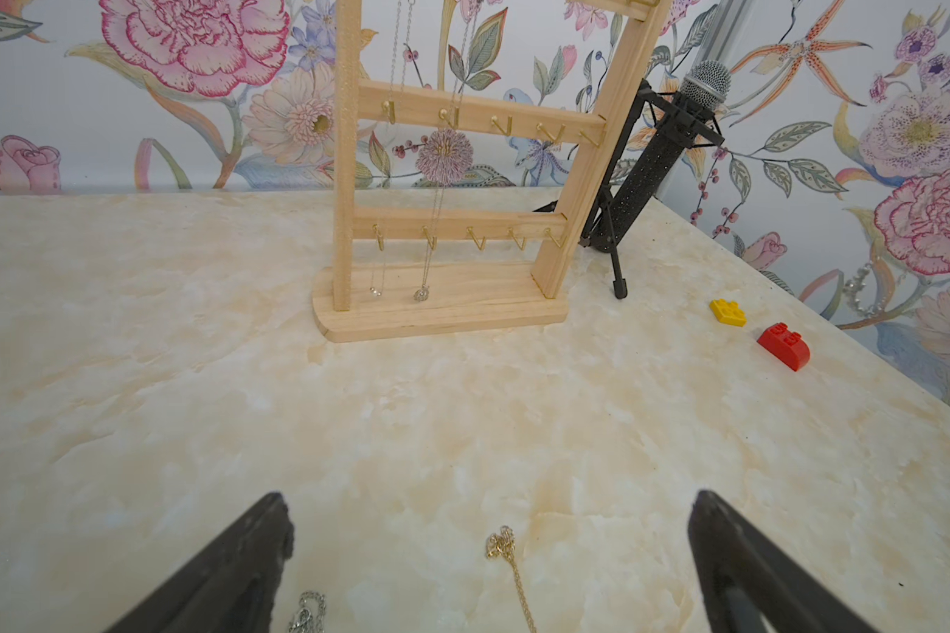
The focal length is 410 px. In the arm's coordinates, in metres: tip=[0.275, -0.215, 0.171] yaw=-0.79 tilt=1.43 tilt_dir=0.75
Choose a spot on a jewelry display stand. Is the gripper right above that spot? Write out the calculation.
Jewelry display stand: pixel (499, 292)
Where the gripper would land: below the picture
Error right in the picture ≈ 0.041 m
Error up in the picture ≈ 0.289 m
Picture right, in the arm's axes = (cos(yaw), sin(yaw)) = (cos(-0.79), sin(-0.79)) = (0.704, -0.710)
Picture up, in the arm's axes = (-sin(yaw), cos(yaw)) = (0.710, 0.704)
Move = error right × picture right + error up × picture up = 0.041 × (0.704, -0.710) + 0.289 × (0.710, 0.704) = (0.234, 0.174) m
Goal = tip + move = (0.275, -0.215) + (0.234, 0.174) = (0.509, -0.041) m
Distance to move = √(0.234² + 0.174²) = 0.292 m
Lined up (within 0.02 m)? 0.292 ≥ 0.02, so no
